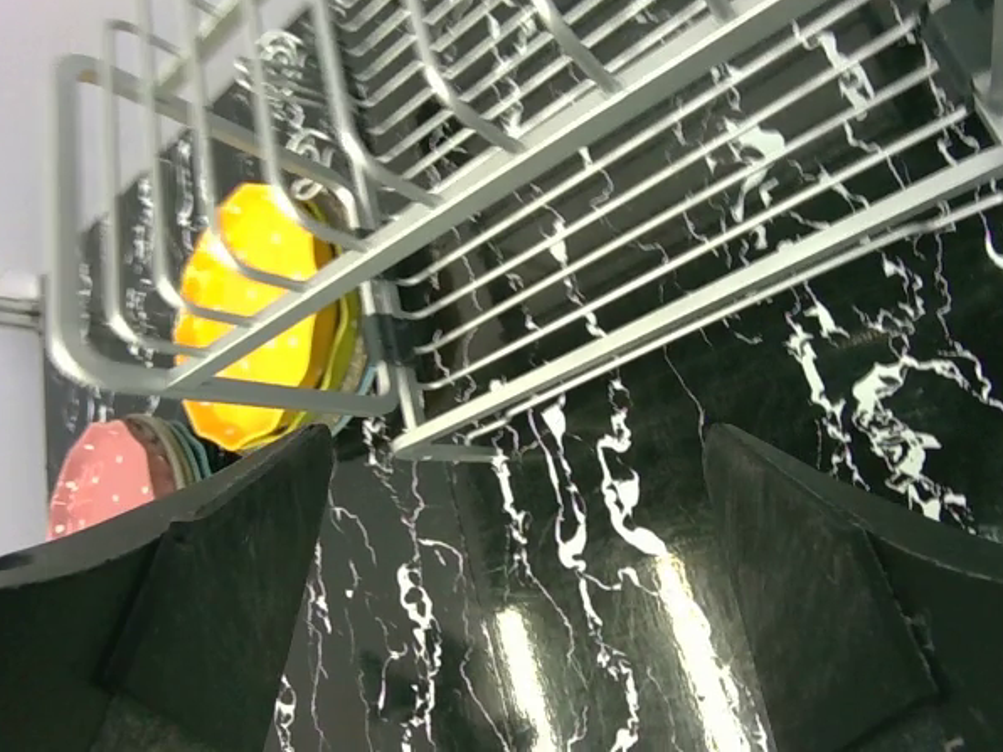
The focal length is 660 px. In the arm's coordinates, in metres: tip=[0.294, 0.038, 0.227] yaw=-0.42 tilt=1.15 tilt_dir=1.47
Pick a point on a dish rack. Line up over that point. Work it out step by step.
Dish rack: at (519, 212)
Where the gripper would land: (769, 457)
Gap right in the image ≈ -0.146 m
Gap up in the image ≈ 0.160 m
Image right, in the arm's axes = (cos(yaw), sin(yaw)) = (cos(-0.42), sin(-0.42)) = (0.913, -0.408)
Image up, in the arm's axes = (-sin(yaw), cos(yaw)) = (0.408, 0.913)
Move = gap right × image right + gap up × image up = -0.146 × (0.913, -0.408) + 0.160 × (0.408, 0.913) = (-0.068, 0.206) m
Goal = tip + move = (0.294, 0.038) + (-0.068, 0.206) = (0.226, 0.244) m
Distance to move = √((-0.068)² + 0.206²) = 0.217 m
Lined up already (within 0.02 m)? 0.217 ≥ 0.02, so no
